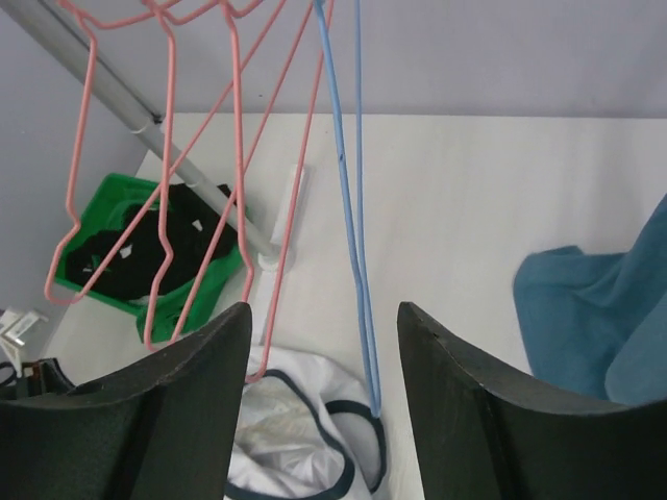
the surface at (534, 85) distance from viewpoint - 625 millimetres
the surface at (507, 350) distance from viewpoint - 538 millimetres
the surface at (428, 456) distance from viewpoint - 103 millimetres
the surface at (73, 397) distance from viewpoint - 68 millimetres
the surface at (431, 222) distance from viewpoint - 645 millimetres
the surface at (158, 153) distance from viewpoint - 422 millimetres
